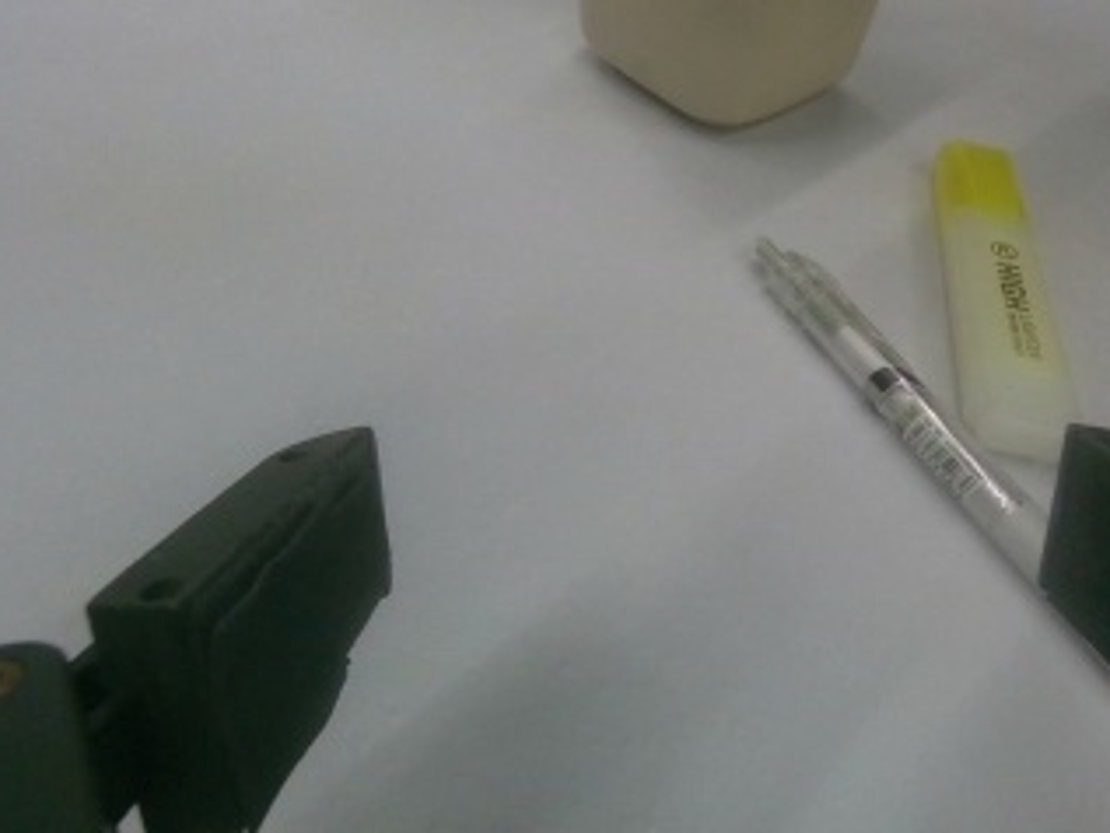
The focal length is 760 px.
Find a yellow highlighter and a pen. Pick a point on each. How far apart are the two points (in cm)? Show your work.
Yellow highlighter: at (1013, 383), depth ≈ 17.4 cm
Pen: at (1010, 516), depth ≈ 15.8 cm
Offset in the image plane ≈ 3.0 cm
Depth offset = 17.4 − 15.8 = 1.6 cm
Straight-line distance = √(offset in the image plane² + depth offset²) = √(3.0² + 1.6²) = 3.4 cm
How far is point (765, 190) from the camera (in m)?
0.23
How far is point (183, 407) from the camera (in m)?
0.16
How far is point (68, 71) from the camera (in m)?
0.23
